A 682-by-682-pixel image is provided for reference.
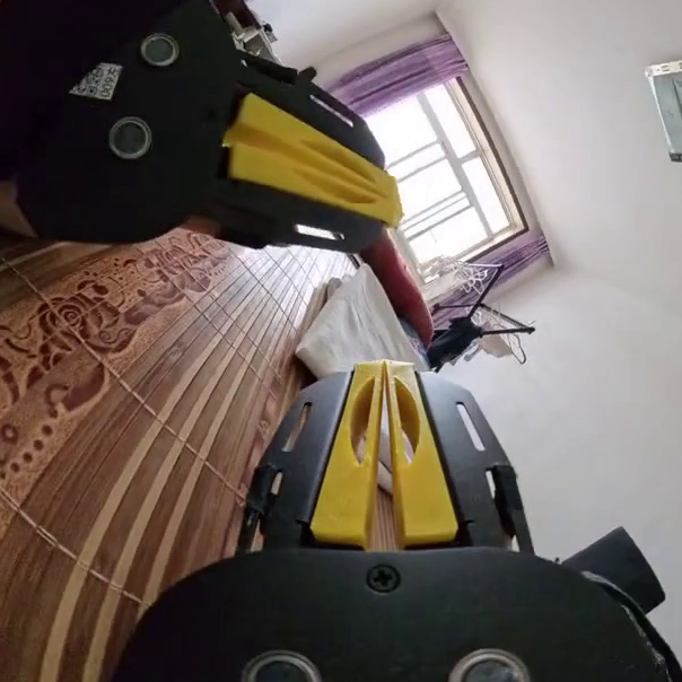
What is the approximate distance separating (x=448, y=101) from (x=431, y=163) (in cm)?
84.9

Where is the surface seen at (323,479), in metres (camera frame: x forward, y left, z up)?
(0.073, 0.005, -0.033)

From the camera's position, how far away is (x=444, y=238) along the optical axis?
3.939 m

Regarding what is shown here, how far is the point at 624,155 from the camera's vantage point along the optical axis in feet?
5.171

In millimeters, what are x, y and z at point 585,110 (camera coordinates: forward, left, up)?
(1675, -1946, 1912)

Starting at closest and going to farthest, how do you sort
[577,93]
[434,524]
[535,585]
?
[535,585], [434,524], [577,93]

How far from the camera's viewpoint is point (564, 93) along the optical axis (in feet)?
5.790

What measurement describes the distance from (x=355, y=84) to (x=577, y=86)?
2.382 metres

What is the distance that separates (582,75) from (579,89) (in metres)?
0.152

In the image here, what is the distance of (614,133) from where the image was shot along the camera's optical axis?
60.70 inches

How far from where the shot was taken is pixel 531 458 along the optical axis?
2095mm

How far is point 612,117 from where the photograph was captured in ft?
4.809

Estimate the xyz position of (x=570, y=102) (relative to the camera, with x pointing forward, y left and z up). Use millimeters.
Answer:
(1768, -1889, 2049)

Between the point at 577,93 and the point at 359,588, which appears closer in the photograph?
the point at 359,588

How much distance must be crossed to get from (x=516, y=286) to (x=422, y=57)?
125.48 inches

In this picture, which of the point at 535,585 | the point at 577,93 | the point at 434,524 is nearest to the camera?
the point at 535,585

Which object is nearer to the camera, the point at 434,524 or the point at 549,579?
the point at 549,579

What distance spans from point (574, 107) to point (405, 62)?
2.024 metres

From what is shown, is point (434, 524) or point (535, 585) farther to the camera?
point (434, 524)

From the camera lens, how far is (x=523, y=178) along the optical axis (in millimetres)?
3301

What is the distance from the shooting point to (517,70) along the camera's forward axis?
2.081m

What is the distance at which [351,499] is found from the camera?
6.8 cm

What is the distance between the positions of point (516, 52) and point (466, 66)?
102.0 centimetres
